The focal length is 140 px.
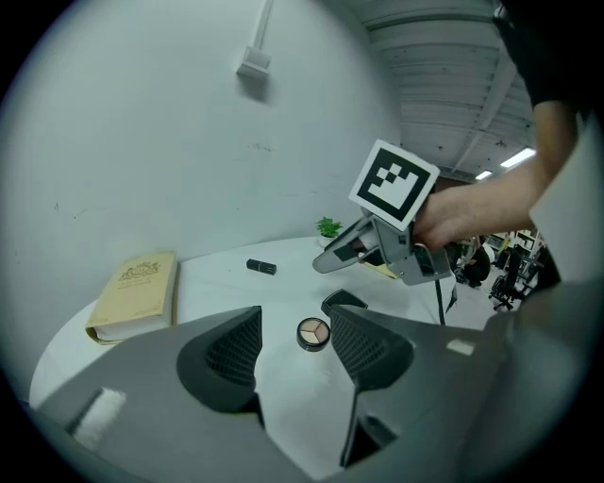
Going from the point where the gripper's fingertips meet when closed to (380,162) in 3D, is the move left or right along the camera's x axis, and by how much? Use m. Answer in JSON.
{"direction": "right", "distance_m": 0.066}

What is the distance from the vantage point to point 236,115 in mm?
298

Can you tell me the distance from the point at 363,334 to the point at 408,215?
106mm

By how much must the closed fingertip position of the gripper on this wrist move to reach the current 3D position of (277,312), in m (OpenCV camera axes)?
(-0.046, 0.075, 0.121)

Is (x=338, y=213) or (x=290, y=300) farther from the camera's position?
(x=338, y=213)

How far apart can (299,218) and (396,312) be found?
1.559 ft

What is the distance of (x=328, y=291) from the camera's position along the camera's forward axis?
290 millimetres

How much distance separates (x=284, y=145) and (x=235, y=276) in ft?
1.446

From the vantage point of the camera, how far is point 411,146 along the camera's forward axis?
310.1 centimetres

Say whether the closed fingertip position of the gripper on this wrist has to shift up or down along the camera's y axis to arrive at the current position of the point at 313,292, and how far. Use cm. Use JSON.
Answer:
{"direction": "down", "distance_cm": 5.8}

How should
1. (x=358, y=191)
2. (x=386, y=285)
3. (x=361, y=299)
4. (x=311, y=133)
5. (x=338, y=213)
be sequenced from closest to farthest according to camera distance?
(x=358, y=191)
(x=361, y=299)
(x=386, y=285)
(x=311, y=133)
(x=338, y=213)

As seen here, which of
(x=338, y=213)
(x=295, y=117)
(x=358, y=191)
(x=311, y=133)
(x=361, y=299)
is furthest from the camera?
(x=338, y=213)

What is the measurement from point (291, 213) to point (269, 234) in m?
0.122

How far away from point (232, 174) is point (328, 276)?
0.381m

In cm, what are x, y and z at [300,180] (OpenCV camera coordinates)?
(0.2, -23.3, 53.8)

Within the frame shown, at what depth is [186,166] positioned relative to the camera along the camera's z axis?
0.883ft

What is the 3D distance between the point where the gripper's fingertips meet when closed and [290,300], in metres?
0.166

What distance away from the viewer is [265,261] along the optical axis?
1.257 ft

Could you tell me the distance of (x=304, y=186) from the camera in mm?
560

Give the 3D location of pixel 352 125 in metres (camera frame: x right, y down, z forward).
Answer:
(0.297, -0.644, 0.653)

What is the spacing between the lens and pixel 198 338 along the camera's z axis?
0.152 feet

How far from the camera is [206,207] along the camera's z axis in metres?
0.337

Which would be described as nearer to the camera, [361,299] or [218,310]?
[218,310]

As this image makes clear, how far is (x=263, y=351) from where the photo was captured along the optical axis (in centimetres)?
16.3

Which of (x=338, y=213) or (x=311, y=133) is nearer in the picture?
(x=311, y=133)

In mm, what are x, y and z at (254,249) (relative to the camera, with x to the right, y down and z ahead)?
(-145, 32, 440)

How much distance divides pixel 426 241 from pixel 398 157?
0.103 meters
